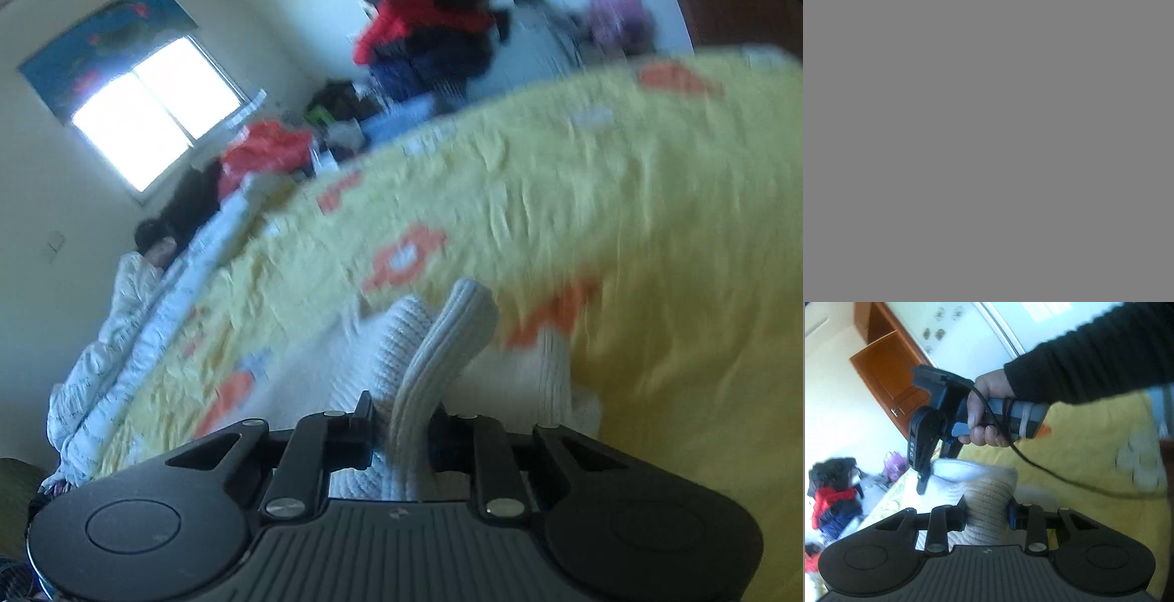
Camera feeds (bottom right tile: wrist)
Taking depth into account, the white wardrobe at column 990, row 336 and the wooden door at column 893, row 378 are 189.2 centimeters apart.
The actual distance between the surface at column 945, row 318 and the yellow flowered bed at column 1093, row 468 is close to 117.2 centimeters.
Of the yellow flowered bed at column 1093, row 468 and the wooden door at column 893, row 378, the one nearer the lens is the yellow flowered bed.
Of the surface at column 1036, row 469 and the white wardrobe at column 990, row 336, the one nearer the lens is the surface at column 1036, row 469.
